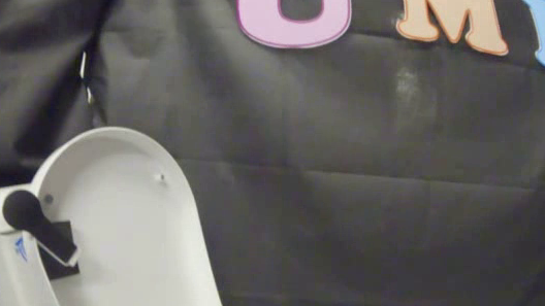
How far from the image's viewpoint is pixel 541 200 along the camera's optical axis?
0.68 metres

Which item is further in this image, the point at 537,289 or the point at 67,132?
the point at 537,289

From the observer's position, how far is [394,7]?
67.3 cm

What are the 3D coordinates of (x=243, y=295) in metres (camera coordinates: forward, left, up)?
(0.746, 0.069, -0.392)

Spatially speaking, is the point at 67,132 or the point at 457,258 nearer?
the point at 67,132

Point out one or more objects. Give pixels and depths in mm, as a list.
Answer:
- dark flush handle (35,216): 270 mm
- black cloth wall (393,204): 709 mm

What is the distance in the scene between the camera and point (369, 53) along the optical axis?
70.1cm

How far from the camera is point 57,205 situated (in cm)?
33.3

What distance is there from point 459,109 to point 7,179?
3.102 feet

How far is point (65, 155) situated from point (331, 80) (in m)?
0.55

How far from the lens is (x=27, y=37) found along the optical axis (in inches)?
20.31

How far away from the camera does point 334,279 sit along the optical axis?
725 millimetres

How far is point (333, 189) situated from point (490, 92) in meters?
0.48

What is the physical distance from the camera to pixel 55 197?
329 millimetres

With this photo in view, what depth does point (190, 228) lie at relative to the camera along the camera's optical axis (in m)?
0.55

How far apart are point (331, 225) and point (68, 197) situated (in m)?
0.54

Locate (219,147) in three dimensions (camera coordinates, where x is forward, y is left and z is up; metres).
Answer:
(0.740, 0.117, 0.014)
